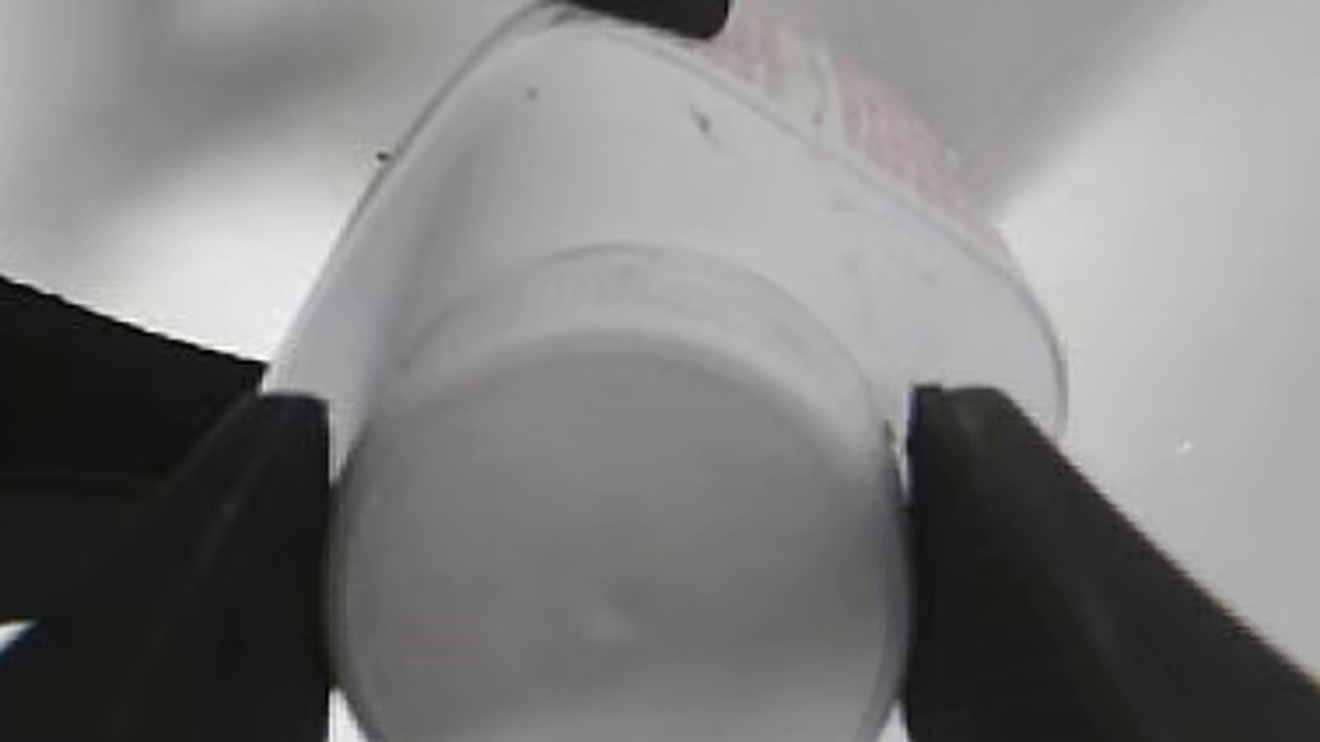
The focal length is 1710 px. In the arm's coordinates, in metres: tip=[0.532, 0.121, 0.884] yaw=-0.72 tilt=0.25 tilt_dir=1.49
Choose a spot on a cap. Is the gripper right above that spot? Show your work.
Cap: pixel (617, 593)
Where the gripper would land: (625, 522)
Offset right in the image ≈ 0.002 m
Offset up in the image ≈ 0.001 m
Image right, in the arm's axes = (cos(yaw), sin(yaw)) = (cos(-0.72), sin(-0.72)) = (0.752, -0.659)
Image up, in the arm's axes = (-sin(yaw), cos(yaw)) = (0.659, 0.752)
Move = offset right · image right + offset up · image up = 0.002 · (0.752, -0.659) + 0.001 · (0.659, 0.752) = (0.002, -0.001) m
Goal = tip + move = (0.532, 0.121) + (0.002, -0.001) = (0.534, 0.120) m
Length of the move = √(0.002² + (-0.001)²) = 0.002 m
Lined up (within 0.02 m)? 0.002 < 0.02, so yes
